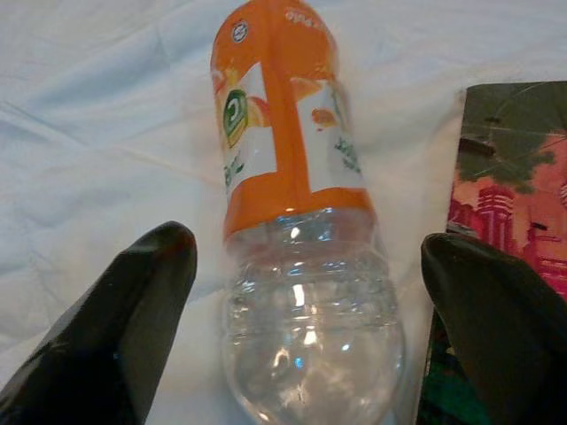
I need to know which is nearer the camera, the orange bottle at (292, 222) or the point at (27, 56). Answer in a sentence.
The orange bottle at (292, 222) is in front.

